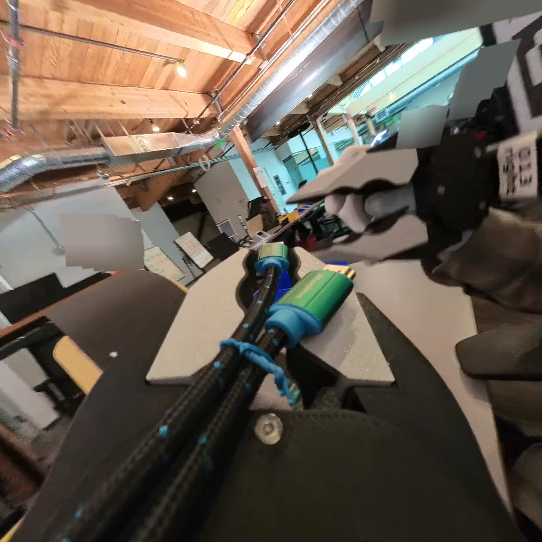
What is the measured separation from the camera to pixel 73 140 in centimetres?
358.8

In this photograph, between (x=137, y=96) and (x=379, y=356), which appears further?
(x=137, y=96)

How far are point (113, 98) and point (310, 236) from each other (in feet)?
10.999

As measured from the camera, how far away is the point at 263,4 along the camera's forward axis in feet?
10.180

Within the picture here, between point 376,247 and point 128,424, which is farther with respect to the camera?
point 376,247

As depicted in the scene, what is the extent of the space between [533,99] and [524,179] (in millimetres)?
500

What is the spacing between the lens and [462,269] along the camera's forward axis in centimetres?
27.6

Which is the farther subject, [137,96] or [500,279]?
[137,96]

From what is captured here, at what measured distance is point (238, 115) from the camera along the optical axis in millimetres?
4051

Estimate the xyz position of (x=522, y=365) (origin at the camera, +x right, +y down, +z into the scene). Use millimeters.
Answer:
(328, 124, 296)

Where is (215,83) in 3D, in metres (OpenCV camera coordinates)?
(-1.012, -3.411, 4.147)

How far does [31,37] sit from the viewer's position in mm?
2120

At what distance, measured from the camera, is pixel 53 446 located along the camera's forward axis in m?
2.375

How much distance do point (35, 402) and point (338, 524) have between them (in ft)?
14.334

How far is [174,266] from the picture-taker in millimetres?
1801

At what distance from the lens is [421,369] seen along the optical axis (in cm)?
6.5

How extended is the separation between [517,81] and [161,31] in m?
3.169
